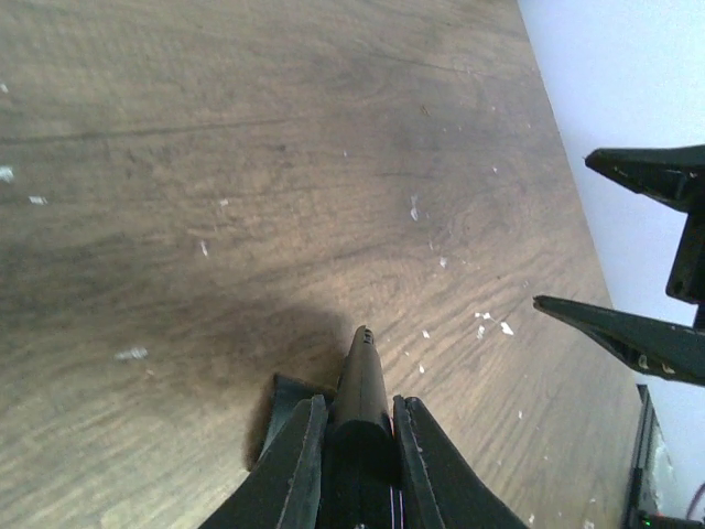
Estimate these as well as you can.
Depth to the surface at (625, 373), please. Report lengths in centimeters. approx. 66.9 centimeters
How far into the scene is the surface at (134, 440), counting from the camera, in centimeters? approx. 14.2 centimeters
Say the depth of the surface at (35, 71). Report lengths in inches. approx. 5.7 inches
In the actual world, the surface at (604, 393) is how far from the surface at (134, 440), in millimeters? approx. 584 millimeters
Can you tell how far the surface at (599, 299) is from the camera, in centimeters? approx. 64.4 centimeters
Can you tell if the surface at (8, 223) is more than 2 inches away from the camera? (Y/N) Y
